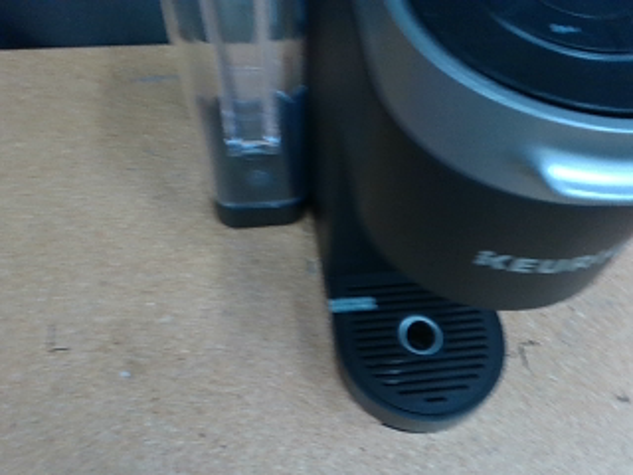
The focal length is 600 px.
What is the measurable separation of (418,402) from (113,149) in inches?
12.98

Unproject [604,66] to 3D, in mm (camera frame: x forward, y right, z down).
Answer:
(163, 74, -46)

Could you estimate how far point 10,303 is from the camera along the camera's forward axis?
17.57 inches

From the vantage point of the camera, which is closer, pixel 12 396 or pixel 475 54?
pixel 475 54

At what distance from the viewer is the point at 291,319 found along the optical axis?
0.451m

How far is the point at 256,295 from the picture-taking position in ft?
1.508

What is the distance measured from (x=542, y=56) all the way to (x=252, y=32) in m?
0.150

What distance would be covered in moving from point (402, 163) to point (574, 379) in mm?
306

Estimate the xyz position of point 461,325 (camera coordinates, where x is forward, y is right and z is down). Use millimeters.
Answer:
(425, 95, 62)

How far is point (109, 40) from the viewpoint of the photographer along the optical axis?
1.933ft

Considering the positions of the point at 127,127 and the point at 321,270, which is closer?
the point at 321,270

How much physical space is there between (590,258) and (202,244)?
1.075ft

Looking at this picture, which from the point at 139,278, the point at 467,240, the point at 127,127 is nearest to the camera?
the point at 467,240

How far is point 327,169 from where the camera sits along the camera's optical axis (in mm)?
376

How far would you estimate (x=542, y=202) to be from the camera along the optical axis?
181 millimetres

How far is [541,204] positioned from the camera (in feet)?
0.598

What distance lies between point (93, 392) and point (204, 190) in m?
0.180

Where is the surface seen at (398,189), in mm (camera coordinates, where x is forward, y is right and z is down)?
(219, 26, -17)

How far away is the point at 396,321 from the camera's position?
424 mm

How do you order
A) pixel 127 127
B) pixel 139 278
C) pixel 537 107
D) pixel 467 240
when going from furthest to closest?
pixel 127 127, pixel 139 278, pixel 467 240, pixel 537 107

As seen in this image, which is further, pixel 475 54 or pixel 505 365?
pixel 505 365

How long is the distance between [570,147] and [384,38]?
0.064 m

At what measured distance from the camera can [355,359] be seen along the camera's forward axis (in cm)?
40.8
